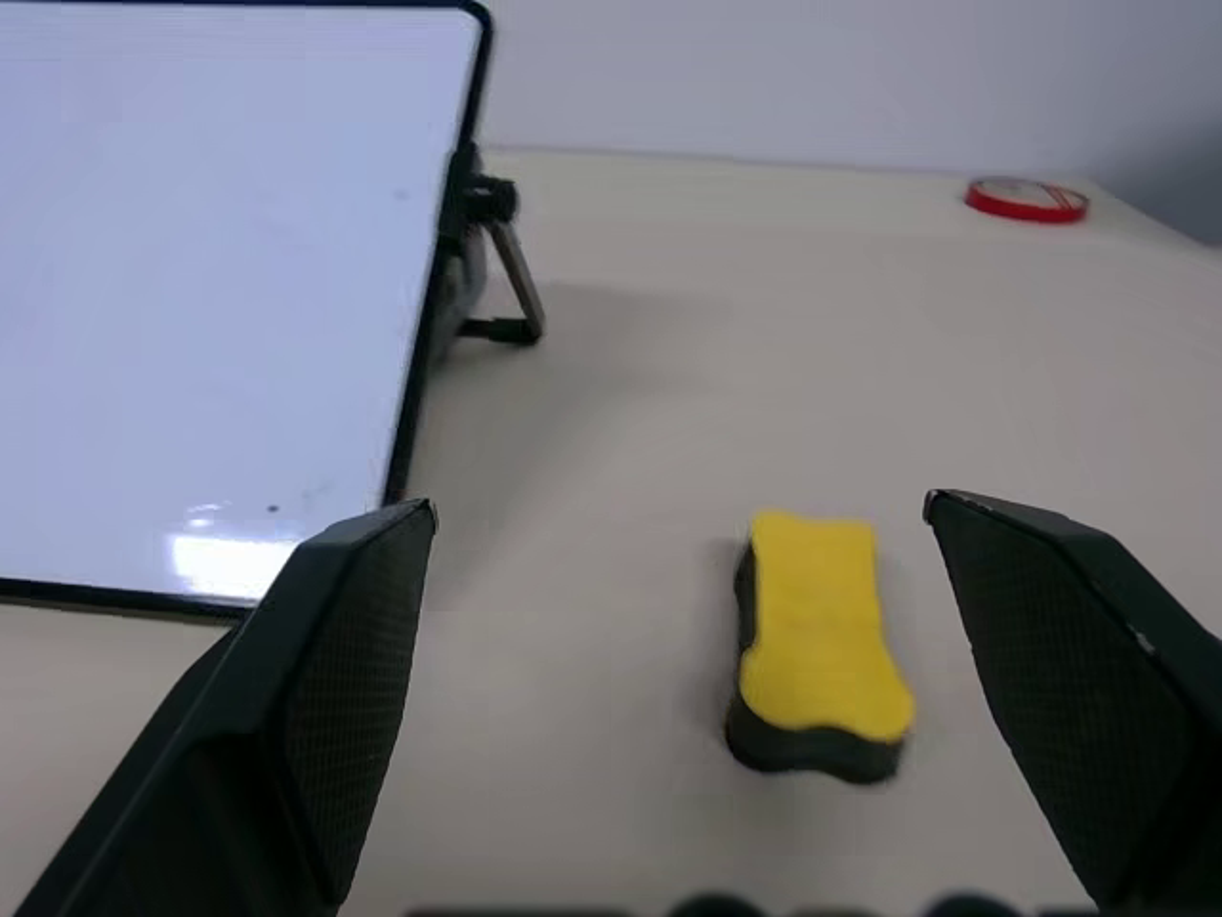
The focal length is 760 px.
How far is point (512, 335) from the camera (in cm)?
32.1
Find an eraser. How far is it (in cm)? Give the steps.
Location: (821, 648)
Endpoints: (738, 642), (892, 653)
Size in pixels = sqrt((892 - 738)**2 + (653 - 642)**2) = 154 px
True size ~ 3.4 cm
Depth = focal length * true size / size in pixels = 760 * 3.4 / 154 = 16.8 cm
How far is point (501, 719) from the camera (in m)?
0.172
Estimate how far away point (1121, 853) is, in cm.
6.6
